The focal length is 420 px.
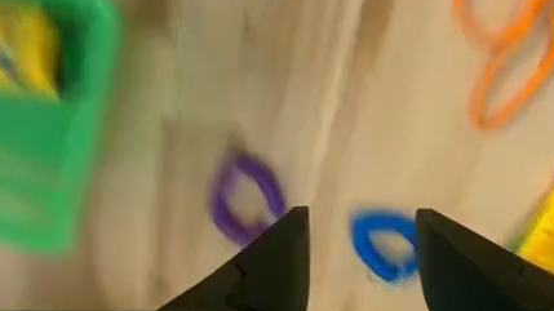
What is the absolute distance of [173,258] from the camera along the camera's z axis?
10.26 inches

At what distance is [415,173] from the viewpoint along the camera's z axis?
23.7cm

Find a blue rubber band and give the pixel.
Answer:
[384,244]

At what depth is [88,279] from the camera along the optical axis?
26.7cm

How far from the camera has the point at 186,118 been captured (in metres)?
0.226

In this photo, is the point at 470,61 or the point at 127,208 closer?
the point at 470,61

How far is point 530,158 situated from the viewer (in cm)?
23.2

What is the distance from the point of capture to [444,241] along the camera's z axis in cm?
8.0

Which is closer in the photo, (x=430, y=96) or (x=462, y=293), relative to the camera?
(x=462, y=293)

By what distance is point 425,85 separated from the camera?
21.7cm

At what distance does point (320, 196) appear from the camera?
243mm

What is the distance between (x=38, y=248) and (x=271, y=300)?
0.239m

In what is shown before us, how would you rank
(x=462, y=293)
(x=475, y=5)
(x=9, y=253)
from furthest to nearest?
(x=9, y=253) > (x=475, y=5) > (x=462, y=293)

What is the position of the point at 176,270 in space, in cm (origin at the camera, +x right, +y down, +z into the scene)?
(-6.1, 7.1, 26.4)

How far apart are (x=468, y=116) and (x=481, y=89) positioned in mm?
16

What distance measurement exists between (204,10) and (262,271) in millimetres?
163

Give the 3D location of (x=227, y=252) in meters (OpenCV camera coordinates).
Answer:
(-0.029, 0.059, 0.258)
